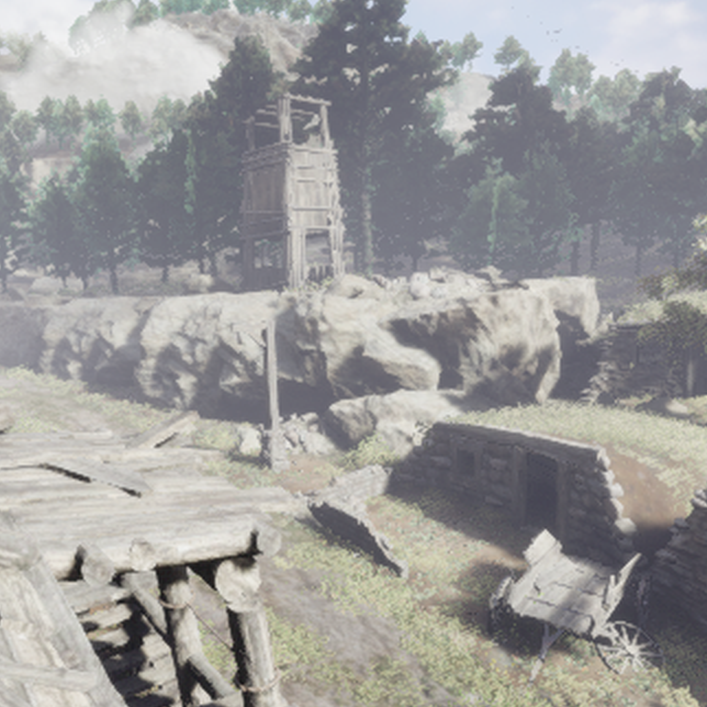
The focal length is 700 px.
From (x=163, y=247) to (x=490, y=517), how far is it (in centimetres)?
4413

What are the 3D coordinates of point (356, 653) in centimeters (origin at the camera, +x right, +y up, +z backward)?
(-4, -555, -1317)

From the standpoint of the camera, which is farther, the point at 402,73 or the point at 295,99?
the point at 402,73

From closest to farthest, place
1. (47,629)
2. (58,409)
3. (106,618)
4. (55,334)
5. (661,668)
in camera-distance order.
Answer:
(47,629) → (106,618) → (661,668) → (58,409) → (55,334)

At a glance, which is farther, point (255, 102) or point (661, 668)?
point (255, 102)

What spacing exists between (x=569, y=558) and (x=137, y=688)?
9952mm

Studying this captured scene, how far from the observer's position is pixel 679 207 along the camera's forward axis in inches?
1533

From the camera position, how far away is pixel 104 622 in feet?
35.4

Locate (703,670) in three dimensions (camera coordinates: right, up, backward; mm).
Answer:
(6145, -5734, -13862)

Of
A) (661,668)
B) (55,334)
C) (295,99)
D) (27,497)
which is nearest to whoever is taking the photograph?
(27,497)

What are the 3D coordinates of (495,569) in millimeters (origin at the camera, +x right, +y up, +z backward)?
(3109, -5008, -16975)

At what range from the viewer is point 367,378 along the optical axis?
2575 centimetres

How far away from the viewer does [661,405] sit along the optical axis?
25.7 meters

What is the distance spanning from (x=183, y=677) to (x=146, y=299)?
28801 millimetres

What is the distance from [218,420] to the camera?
28.0 meters

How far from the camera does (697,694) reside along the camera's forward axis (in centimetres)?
1315

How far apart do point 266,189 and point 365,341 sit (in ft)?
37.5

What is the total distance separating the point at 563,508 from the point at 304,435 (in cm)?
978

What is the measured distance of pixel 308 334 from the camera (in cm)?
2617

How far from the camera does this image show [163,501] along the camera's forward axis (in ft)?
24.9

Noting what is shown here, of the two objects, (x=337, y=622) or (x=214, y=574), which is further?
(x=337, y=622)

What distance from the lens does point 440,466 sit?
2085cm

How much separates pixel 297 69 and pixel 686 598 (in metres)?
32.3
